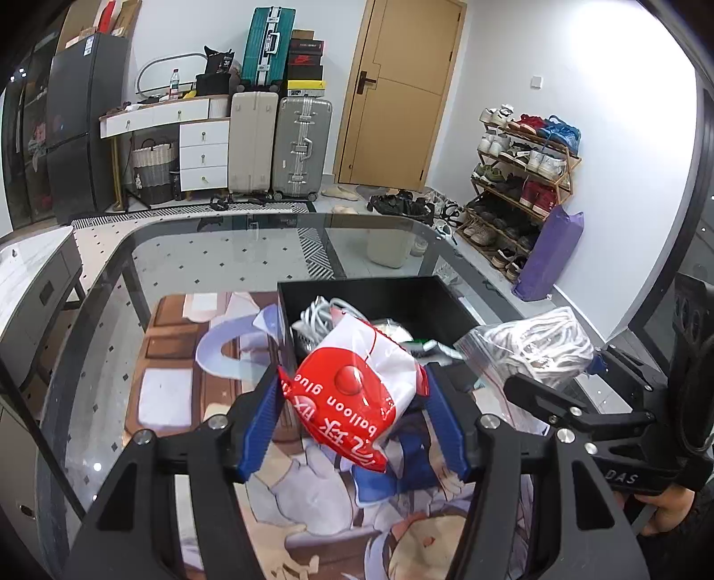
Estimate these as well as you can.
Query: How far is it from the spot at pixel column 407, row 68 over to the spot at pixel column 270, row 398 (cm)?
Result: That's roughly 261.6 cm.
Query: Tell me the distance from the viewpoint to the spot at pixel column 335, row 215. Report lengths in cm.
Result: Estimated at 58.7 cm.
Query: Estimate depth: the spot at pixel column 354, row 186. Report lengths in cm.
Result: It's about 230.8 cm away.
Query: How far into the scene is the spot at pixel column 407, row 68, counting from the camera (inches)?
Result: The camera is 67.6 in from the spot at pixel column 407, row 68.
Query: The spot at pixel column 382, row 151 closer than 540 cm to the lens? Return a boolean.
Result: true
